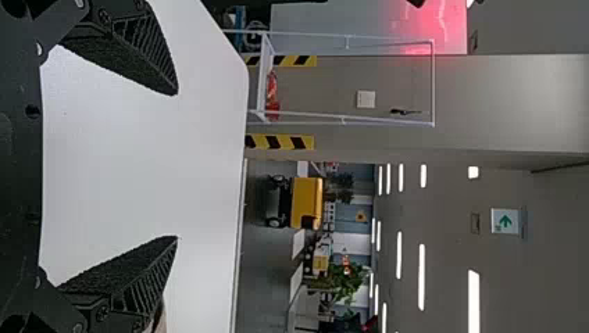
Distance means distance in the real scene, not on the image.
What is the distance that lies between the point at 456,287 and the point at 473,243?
3.083 feet

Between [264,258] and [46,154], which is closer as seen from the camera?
[46,154]

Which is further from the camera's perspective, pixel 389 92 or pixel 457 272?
pixel 457 272

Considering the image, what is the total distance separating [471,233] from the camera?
3.911 m

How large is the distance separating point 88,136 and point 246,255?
337.6 centimetres

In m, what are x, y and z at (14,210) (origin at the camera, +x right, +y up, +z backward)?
(-0.087, -0.014, -0.093)

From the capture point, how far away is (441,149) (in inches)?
81.38

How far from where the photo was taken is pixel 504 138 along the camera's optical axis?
1.993m

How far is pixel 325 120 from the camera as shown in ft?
7.257

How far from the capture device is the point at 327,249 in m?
9.586

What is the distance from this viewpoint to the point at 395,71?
218.6cm

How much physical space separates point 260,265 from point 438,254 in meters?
3.225

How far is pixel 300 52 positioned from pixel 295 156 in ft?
2.779

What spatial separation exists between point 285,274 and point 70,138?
6.096 metres

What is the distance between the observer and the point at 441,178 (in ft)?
17.371

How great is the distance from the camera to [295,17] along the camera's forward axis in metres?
2.394

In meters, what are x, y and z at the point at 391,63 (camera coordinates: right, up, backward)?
(0.707, 0.751, -2.200)

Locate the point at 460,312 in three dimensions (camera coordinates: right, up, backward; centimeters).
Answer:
(231.3, -206.4, -415.5)

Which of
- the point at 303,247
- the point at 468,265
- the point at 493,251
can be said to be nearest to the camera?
the point at 493,251

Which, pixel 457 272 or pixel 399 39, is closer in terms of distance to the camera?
pixel 399 39

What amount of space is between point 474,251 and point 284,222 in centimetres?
251.6

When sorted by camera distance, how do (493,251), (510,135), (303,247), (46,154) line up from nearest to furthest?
(46,154), (510,135), (493,251), (303,247)

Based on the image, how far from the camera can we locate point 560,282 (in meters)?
2.291
